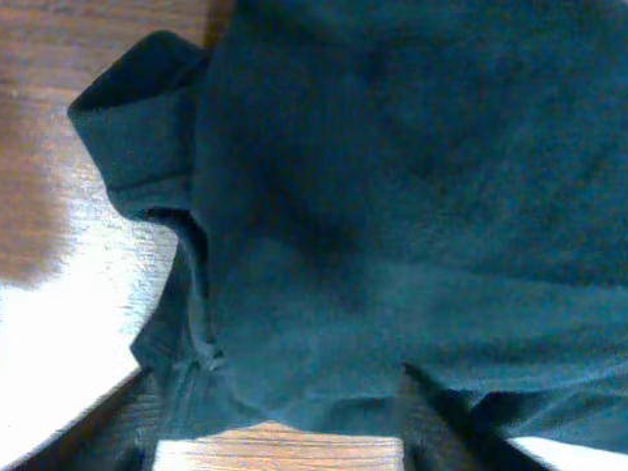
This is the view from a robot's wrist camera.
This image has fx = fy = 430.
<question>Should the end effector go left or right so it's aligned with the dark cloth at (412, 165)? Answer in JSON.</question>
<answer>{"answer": "right"}</answer>
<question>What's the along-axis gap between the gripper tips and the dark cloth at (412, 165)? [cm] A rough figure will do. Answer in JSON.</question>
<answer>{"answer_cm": 4}</answer>
